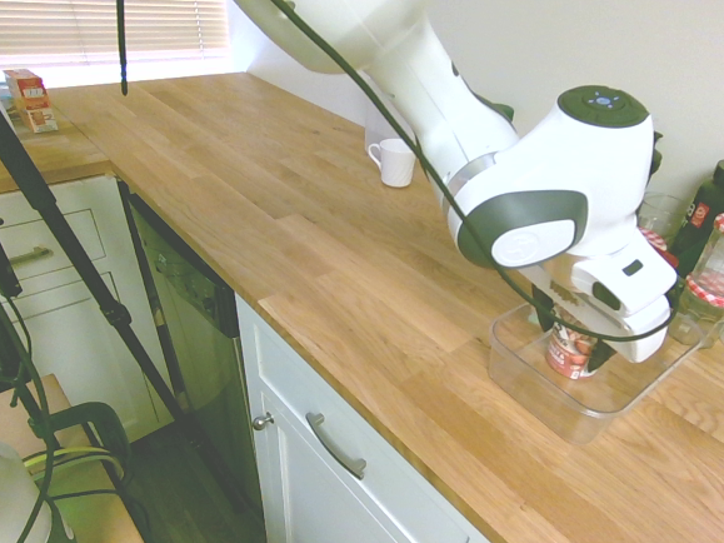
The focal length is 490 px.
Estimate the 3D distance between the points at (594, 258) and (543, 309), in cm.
18.4
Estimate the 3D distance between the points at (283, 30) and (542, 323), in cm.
49.3
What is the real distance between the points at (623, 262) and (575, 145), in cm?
14.0
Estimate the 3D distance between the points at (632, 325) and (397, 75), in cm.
30.6
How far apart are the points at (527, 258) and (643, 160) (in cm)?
11.4
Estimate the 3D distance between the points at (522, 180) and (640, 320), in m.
0.186
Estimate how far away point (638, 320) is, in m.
0.454
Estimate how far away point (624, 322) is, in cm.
46.0
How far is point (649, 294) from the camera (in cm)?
43.9
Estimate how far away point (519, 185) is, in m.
0.380
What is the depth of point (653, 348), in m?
0.483
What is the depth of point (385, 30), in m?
0.264
